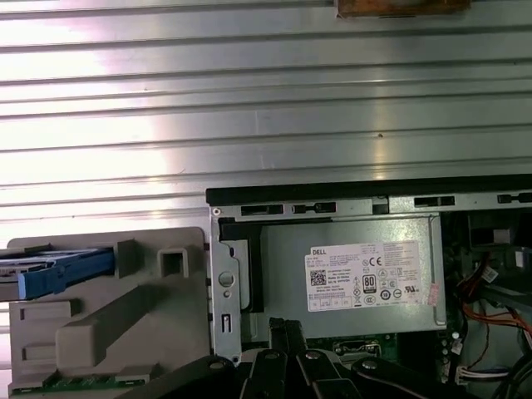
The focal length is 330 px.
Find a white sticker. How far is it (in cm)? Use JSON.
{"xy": [352, 276], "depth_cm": 21.8}
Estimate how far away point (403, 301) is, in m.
0.218
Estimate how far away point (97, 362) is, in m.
0.230
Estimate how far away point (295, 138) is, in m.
0.380
